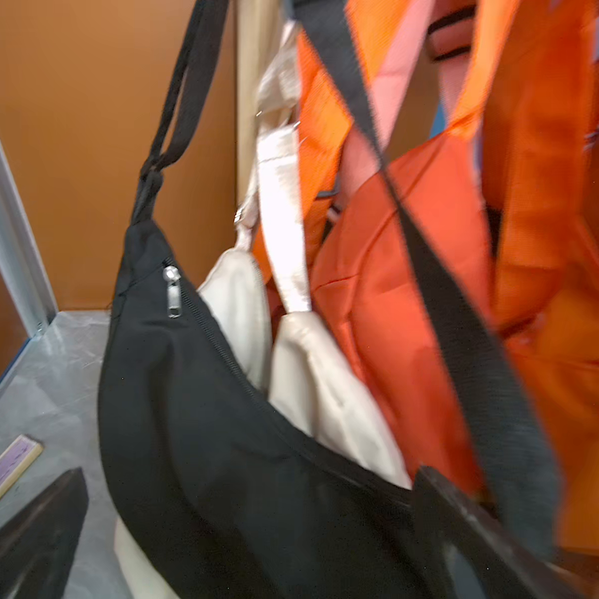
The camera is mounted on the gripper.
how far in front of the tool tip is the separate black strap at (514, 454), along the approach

About 0.8 in, forward only.

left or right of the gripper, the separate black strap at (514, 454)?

Right, judging by the image.

